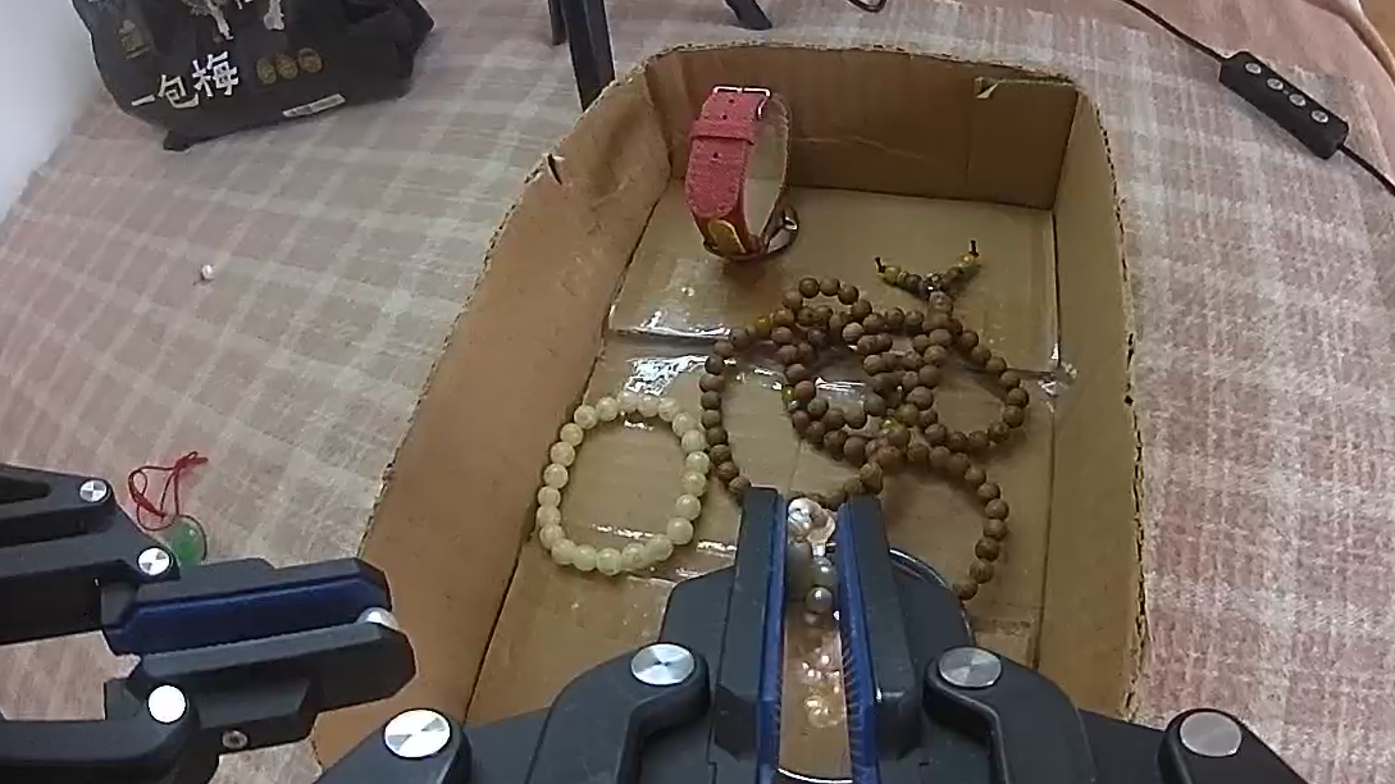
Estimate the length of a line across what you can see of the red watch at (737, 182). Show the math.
Real size ~ 5.8 cm
Opposite edges: (731, 88), (743, 258)
Size in pixels = sqrt((743 - 731)**2 + (258 - 88)**2) = 170 px
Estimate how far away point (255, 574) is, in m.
0.118
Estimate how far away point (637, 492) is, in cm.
23.5
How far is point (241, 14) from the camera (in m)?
0.346
